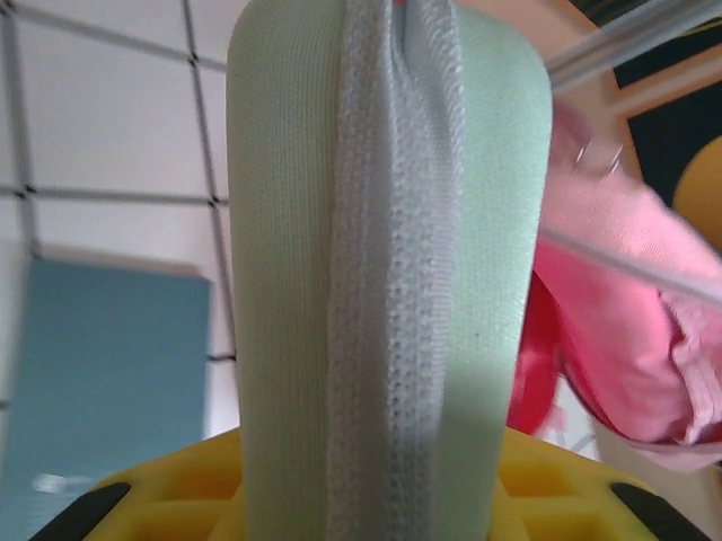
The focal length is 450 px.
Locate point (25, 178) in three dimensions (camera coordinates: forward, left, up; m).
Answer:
(0.221, 0.167, 0.047)

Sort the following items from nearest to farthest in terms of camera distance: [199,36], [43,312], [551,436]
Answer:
[43,312] < [199,36] < [551,436]

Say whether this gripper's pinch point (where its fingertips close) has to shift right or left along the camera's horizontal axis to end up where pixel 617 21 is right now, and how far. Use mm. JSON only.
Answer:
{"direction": "right", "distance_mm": 343}

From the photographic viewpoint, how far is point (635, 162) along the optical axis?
2.023 ft

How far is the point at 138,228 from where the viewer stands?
9.99 inches

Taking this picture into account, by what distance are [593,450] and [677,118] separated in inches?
17.87

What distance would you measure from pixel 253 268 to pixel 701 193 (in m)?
0.696

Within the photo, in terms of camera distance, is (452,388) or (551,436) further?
(551,436)

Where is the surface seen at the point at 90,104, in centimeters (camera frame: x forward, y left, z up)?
(24.9, 15.1, 9.5)

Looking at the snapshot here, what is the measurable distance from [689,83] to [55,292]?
72.0cm

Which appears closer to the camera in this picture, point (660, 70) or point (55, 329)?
point (55, 329)

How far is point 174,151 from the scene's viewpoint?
0.910 feet

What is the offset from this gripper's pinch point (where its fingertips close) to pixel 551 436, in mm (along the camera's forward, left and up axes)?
(430, -225, -159)

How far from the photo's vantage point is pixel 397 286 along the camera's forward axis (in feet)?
0.151

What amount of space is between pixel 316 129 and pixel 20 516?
0.227 meters

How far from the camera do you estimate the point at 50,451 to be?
19.6cm

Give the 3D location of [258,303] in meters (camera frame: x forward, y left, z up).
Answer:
(0.050, 0.011, -0.003)

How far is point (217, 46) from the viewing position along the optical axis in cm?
31.3

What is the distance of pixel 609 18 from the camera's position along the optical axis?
582 mm

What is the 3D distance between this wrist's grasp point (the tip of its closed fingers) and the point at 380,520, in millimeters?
48

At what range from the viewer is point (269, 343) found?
0.163 feet

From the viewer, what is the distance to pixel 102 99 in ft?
0.831

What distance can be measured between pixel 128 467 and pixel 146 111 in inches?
7.94

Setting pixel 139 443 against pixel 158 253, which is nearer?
pixel 139 443

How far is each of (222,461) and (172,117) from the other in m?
0.265

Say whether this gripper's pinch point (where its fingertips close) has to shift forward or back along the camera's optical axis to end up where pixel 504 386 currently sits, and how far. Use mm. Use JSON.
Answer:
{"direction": "back", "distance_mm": 41}

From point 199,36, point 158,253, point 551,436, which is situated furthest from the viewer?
point 551,436
